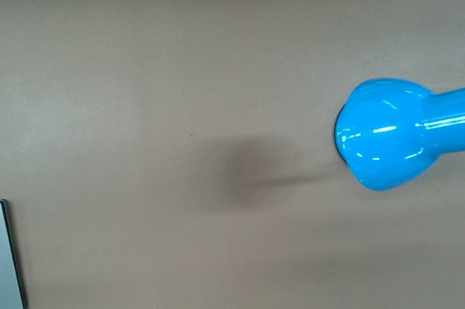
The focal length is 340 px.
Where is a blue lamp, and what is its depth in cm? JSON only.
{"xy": [386, 138], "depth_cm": 32.4}
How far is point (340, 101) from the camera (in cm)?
55.3
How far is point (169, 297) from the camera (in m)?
0.603
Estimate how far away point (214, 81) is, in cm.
54.7
